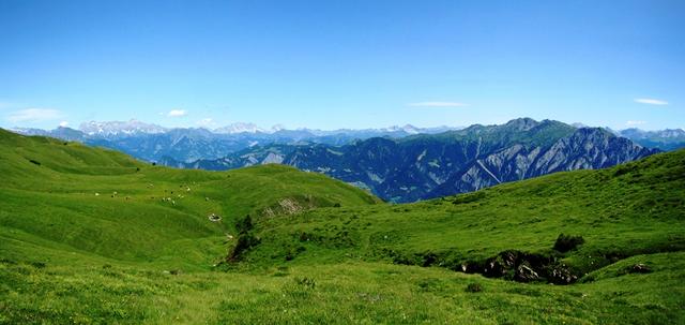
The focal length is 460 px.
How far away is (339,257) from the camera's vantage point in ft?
199

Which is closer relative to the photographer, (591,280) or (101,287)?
(101,287)

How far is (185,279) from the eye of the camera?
30.2m

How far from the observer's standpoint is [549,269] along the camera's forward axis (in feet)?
130

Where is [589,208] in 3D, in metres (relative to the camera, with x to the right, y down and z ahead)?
(32.27, 6.02, 59.91)

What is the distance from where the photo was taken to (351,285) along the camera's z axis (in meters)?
29.9

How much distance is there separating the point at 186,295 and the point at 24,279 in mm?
7561

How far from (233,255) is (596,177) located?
59756 mm

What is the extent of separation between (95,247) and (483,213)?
2391 inches

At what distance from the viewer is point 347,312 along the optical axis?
845 inches

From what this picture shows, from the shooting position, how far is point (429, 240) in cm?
5981

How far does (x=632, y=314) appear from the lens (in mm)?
23250

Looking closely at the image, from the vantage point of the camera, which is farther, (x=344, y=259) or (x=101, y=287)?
(x=344, y=259)

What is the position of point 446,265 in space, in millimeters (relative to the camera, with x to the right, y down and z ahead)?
(10943, 10775, 48031)

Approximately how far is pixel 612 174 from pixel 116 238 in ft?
265

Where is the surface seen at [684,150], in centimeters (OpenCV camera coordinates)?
(5114, -176, 6850)

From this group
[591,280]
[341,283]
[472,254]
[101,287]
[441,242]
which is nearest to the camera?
[101,287]

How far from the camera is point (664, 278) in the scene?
30.3 metres

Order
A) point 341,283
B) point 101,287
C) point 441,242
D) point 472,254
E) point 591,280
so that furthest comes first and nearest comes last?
point 441,242 → point 472,254 → point 591,280 → point 341,283 → point 101,287

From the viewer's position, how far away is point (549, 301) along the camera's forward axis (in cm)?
2667

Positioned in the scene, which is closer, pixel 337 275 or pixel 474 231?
pixel 337 275

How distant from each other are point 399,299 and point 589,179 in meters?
61.5

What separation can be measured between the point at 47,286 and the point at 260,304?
32.3 ft
